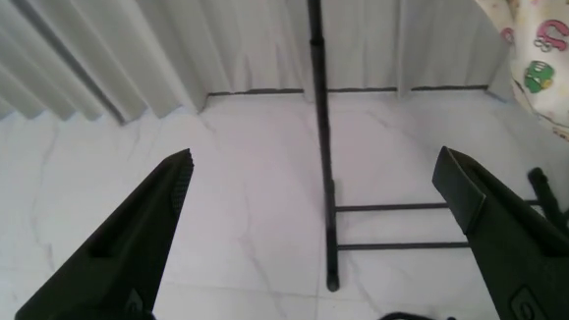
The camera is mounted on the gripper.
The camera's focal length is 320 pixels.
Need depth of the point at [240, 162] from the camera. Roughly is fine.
134 centimeters
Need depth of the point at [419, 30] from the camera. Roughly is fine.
123 centimeters
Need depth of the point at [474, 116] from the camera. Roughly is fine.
132 centimeters
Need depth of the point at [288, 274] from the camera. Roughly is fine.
105 centimeters
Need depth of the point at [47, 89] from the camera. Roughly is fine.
148 centimeters
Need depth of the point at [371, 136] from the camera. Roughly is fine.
133 centimeters
